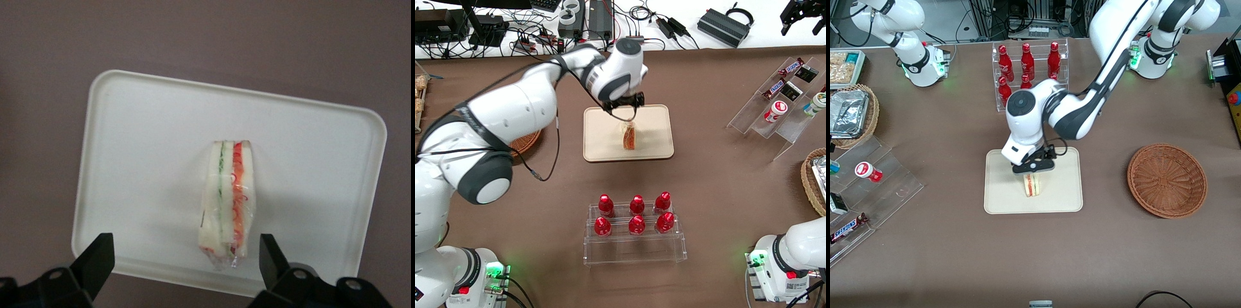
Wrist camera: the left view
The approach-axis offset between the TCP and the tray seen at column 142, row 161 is 7 inches.
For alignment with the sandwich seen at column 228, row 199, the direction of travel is right.
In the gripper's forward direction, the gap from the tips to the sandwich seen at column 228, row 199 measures 4 inches.
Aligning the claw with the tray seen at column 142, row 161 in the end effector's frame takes 3 inches left and 1 inch up.
